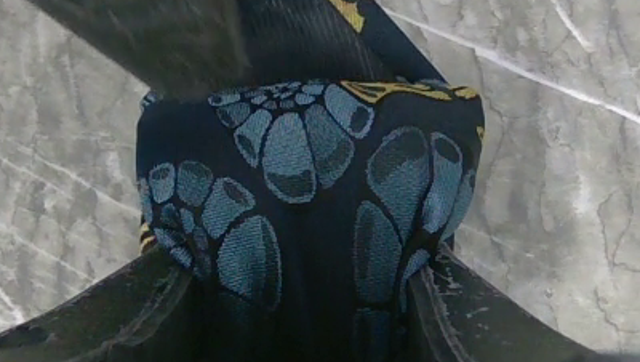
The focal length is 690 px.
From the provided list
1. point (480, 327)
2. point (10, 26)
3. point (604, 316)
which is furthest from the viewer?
point (10, 26)

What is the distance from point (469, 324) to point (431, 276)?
0.064ft

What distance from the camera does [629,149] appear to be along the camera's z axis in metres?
0.164

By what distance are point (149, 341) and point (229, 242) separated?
2.7 centimetres

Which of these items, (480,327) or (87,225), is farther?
(87,225)

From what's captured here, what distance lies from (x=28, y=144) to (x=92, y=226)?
28mm

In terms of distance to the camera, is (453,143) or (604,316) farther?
(604,316)

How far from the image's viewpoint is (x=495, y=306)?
89 mm

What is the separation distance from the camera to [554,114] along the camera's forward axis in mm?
167

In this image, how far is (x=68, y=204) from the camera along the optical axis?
17.6 centimetres

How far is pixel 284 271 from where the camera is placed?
104 mm

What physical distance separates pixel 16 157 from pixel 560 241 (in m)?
0.137

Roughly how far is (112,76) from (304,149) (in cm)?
9.4

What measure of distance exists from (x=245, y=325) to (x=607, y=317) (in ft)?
0.309

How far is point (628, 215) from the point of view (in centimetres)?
16.2

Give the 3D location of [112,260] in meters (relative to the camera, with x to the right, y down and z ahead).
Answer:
(-0.050, 0.019, 0.173)

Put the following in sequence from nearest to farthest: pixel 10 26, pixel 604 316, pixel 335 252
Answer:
pixel 335 252 → pixel 604 316 → pixel 10 26

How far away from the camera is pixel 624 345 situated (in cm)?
15.8

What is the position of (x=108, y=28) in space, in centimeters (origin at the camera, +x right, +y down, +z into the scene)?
(-2.8, -2.1, 9.2)

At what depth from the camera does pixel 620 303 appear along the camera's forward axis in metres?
0.159

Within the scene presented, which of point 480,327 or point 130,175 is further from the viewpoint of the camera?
point 130,175

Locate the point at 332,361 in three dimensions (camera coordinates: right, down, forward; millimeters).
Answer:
(2, 28, 109)

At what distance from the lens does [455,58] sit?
6.74 inches
